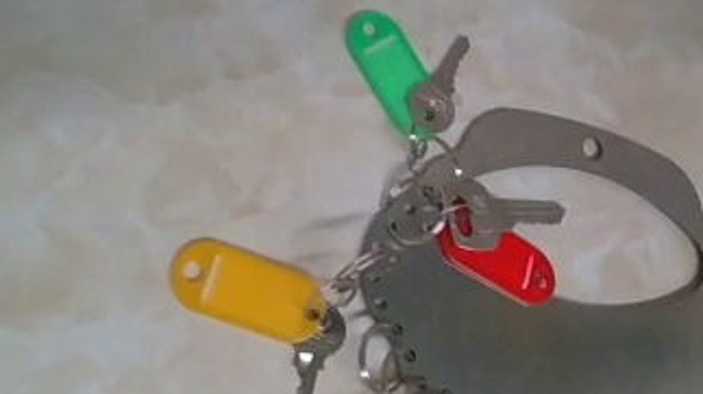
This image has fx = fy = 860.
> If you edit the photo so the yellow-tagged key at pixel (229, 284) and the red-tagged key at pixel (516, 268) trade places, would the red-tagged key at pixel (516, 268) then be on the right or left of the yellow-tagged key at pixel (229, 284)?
left
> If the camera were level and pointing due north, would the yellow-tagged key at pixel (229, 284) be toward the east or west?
west
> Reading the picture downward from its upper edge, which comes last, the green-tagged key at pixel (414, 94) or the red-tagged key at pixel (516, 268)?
the red-tagged key
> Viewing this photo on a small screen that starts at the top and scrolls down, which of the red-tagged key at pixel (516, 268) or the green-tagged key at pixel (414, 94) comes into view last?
the red-tagged key
